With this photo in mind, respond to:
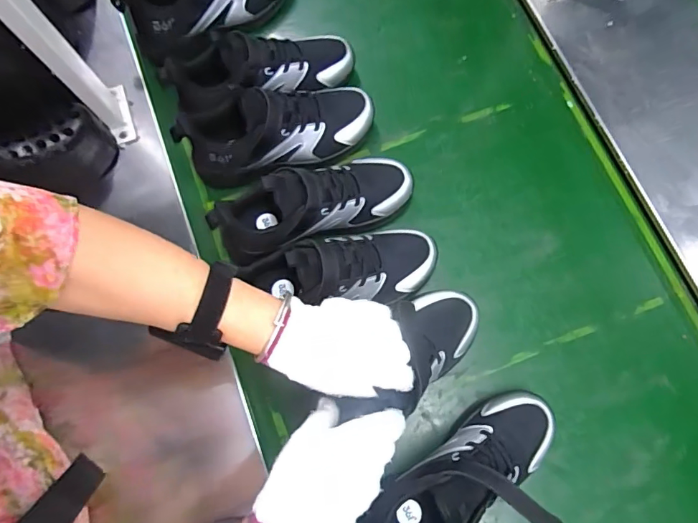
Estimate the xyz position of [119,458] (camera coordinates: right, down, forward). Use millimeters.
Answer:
(-280, 240, 571)

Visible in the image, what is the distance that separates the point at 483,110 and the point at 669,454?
51.0cm

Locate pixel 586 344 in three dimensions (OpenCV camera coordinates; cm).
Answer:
(30.4, 10.6, 56.7)

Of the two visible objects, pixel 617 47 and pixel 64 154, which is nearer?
pixel 64 154

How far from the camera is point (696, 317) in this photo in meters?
0.57

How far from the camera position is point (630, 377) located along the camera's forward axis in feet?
1.82

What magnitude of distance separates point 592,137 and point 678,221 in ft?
0.53

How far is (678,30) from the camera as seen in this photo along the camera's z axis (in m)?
0.64

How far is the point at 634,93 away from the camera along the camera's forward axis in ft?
2.07

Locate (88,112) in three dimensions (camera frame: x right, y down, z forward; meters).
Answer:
(-0.308, -0.178, 0.550)

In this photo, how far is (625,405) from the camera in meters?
0.55

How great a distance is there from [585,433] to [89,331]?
2.104 feet

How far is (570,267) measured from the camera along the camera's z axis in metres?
0.59

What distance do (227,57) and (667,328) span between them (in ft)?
2.13

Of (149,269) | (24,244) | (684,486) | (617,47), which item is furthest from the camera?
(617,47)

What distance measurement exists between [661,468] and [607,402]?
0.09m

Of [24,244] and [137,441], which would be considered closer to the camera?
[24,244]

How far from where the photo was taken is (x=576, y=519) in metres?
0.53

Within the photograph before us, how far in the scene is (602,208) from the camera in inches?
24.25

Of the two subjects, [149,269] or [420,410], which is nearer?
[149,269]

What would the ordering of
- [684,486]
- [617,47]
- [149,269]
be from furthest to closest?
[617,47], [684,486], [149,269]

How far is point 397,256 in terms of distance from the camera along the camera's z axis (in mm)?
540

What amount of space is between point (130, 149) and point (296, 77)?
9.68 inches
